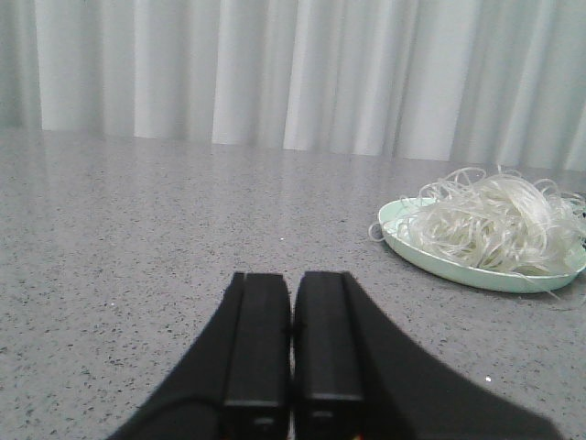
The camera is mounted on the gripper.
From the camera, how far is the plate near 459,271?
A) 10.4 cm
B) 19.2 cm
C) 35.4 cm

C

I want to know how far point 57,82 is from the plate near 459,271.
A) 42.7 cm
B) 25.8 cm
C) 116.6 cm
D) 70.6 cm

D

Does point 57,82 appear closer to the camera than point 396,288 in this picture?
A) Yes
B) No

B

Point 233,104 to point 529,114, how far?
A) 52.7 cm
B) 36.3 cm

A

